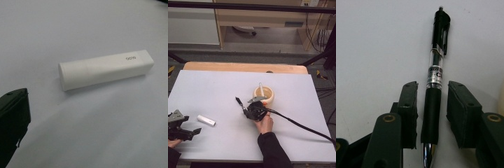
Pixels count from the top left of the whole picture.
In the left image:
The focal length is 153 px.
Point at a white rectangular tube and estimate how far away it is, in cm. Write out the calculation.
Position in the image: (106, 69)
Edge pixels: (104, 56), (109, 81)
Span in the image = sqrt((109 - 104)^2 + (81 - 56)^2) = 25 px
True span: about 2.3 cm
Depth = focal length * true span / span in the image = 153 * 2.3 / 25 = 14.1 cm
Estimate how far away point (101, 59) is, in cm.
13.9
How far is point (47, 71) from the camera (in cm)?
15.3
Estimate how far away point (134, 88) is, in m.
0.152
